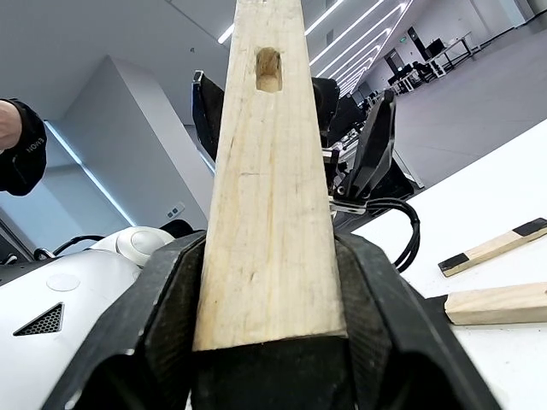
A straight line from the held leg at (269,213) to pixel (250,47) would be 8 centimetres long.
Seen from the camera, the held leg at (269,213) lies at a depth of 8 centimetres.
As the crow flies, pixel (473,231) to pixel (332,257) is 46 centimetres.
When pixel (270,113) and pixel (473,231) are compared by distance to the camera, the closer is pixel (270,113).
